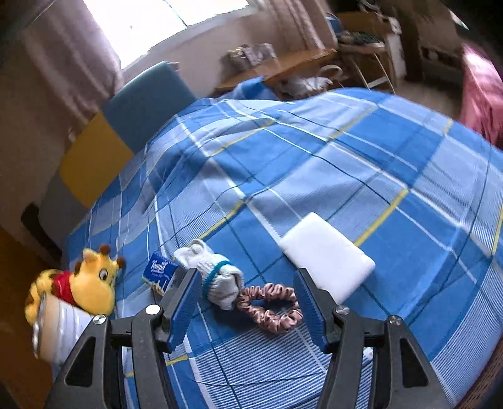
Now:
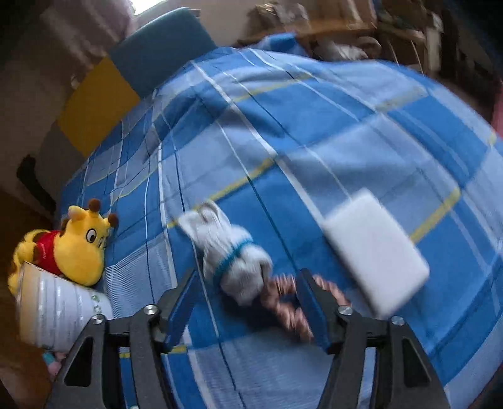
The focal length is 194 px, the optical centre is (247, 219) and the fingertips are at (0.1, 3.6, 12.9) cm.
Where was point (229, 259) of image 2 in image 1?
[212, 275]
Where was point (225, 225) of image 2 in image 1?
[209, 254]
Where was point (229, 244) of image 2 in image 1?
[212, 265]
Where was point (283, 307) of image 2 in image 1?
[255, 310]
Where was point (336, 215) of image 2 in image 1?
[288, 235]
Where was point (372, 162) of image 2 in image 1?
[321, 187]
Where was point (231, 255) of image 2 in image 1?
[214, 272]
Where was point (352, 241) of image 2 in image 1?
[301, 252]
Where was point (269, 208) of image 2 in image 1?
[242, 238]
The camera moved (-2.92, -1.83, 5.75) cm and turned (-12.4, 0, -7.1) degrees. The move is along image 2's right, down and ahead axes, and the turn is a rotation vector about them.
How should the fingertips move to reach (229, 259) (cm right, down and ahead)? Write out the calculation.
Match in image 1: (212, 275)
Lens distortion: too large to triangulate
Depth by eye ≈ 14.4 cm
Right of the camera = (x − centre x) × depth / focal length = (229 − 247) × 14.4 / 194 = -1.3 cm
Down from the camera = (y − centre y) × depth / focal length = (259 − 219) × 14.4 / 194 = 3.0 cm
From the fingertips = (right, down, depth) − fingertips = (-1.3, 3.0, 14.4) − (0.1, 3.6, 12.9) = (-1.4, -0.6, 1.5) cm
Would closing now pinch that exact spot? no
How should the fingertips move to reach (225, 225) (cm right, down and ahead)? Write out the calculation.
Match in image 1: (209, 254)
Lens distortion: too large to triangulate
Depth by eye ≈ 17.2 cm
Right of the camera = (x − centre x) × depth / focal length = (225 − 247) × 17.2 / 194 = -2.0 cm
Down from the camera = (y − centre y) × depth / focal length = (225 − 219) × 17.2 / 194 = 0.5 cm
From the fingertips = (right, down, depth) − fingertips = (-2.0, 0.5, 17.2) − (0.1, 3.6, 12.9) = (-2.1, -3.1, 4.3) cm
Would closing now pinch that exact spot? no
